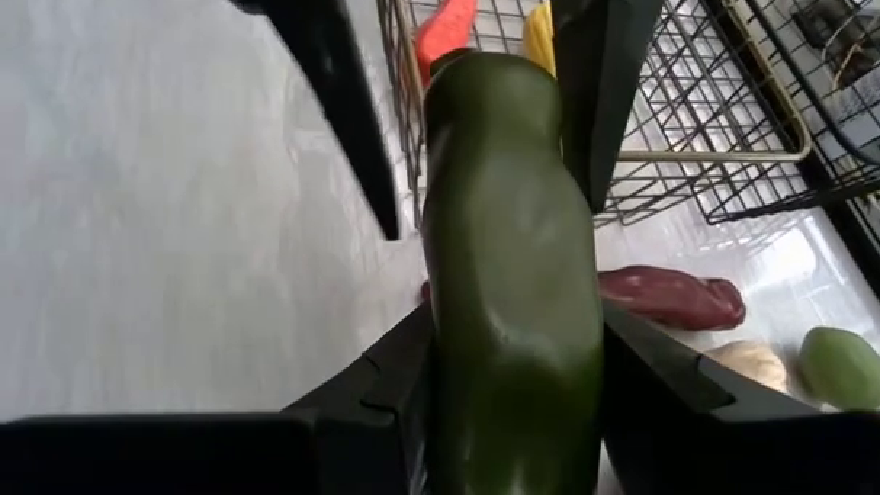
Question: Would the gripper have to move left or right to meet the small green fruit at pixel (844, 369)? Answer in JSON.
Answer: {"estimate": "right"}

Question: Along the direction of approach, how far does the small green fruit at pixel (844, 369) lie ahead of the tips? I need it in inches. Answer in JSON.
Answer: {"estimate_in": 6.6}

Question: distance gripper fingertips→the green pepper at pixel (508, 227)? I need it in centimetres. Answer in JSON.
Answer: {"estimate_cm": 3.3}

